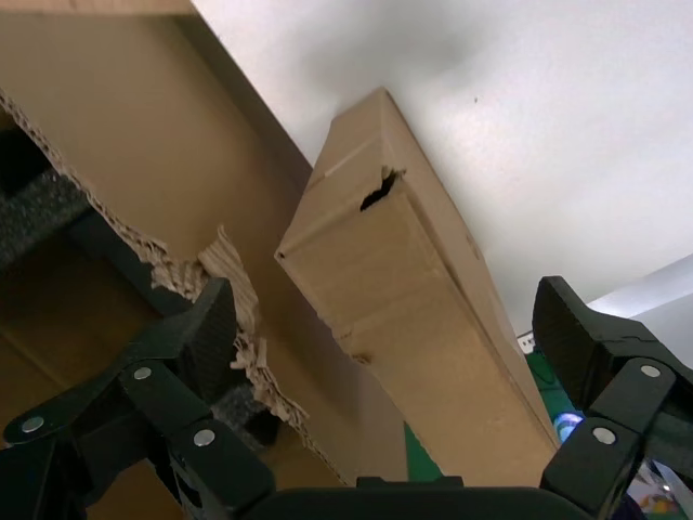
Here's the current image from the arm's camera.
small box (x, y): column 407, row 291
